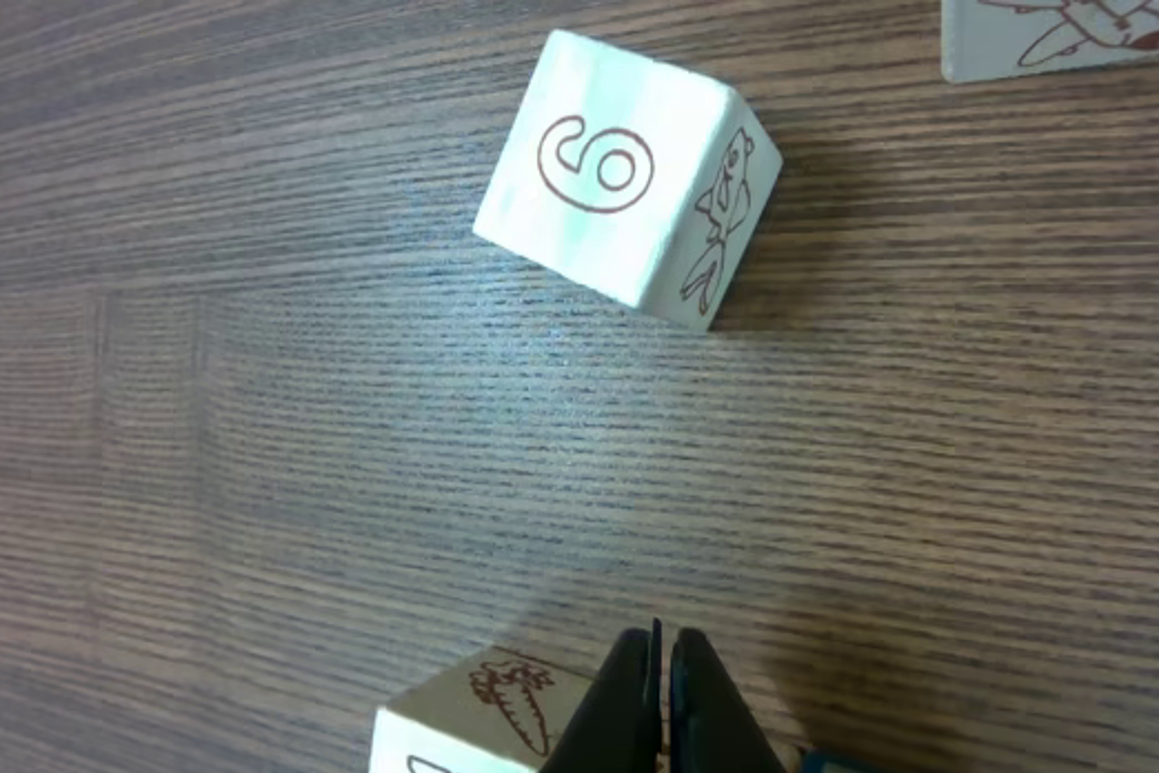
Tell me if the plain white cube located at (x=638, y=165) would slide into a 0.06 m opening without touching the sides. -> Yes
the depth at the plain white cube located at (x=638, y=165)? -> 0.092 m
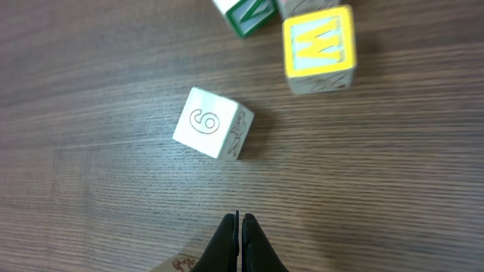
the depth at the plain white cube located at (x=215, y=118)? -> 0.124 m
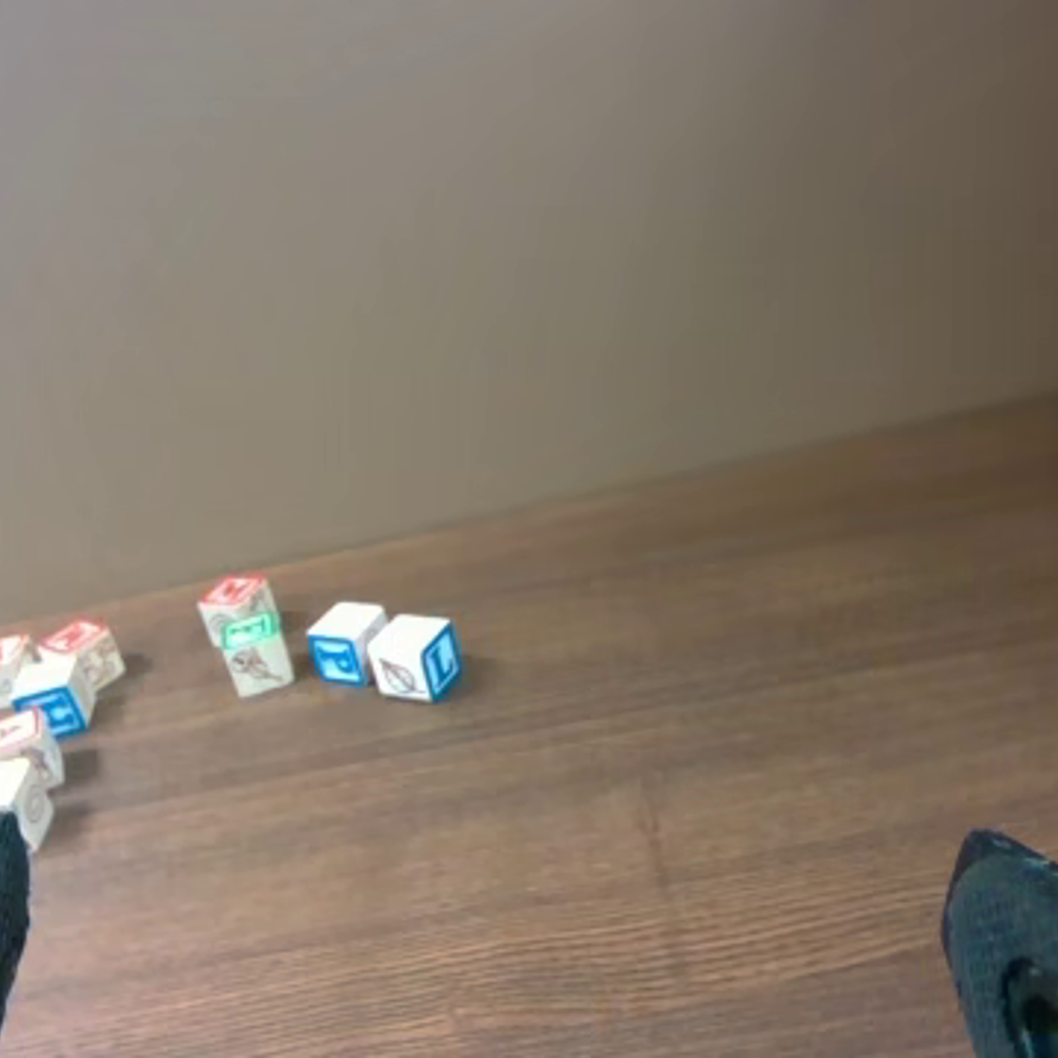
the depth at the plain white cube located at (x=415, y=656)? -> 0.449 m
